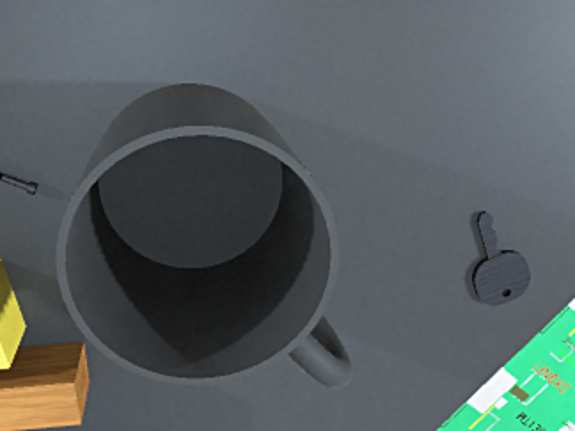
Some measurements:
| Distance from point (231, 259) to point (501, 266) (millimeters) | 115mm |
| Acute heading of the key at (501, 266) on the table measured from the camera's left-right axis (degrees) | 69 deg |
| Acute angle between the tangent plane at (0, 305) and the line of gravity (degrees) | 0 deg |
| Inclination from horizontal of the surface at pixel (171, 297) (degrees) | 88 deg |
